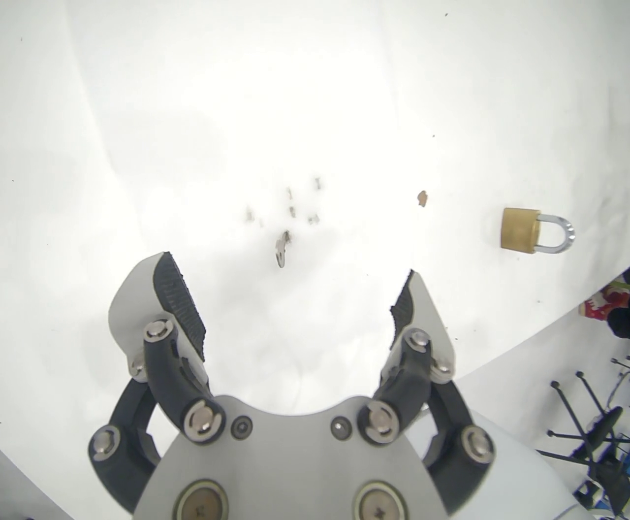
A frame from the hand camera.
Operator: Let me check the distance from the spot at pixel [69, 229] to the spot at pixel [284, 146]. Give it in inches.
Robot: It's about 6.0 inches.
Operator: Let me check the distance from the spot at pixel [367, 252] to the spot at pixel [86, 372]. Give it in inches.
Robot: It's about 9.7 inches.
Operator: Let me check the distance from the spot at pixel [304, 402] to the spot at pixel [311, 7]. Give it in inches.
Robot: It's about 12.9 inches.
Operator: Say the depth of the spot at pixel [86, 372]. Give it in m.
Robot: It's roughly 0.169 metres from the lens.
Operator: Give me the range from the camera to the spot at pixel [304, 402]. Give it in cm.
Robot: Depth: 23.5 centimetres.
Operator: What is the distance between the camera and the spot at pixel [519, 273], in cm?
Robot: The camera is 28.0 centimetres from the spot at pixel [519, 273].
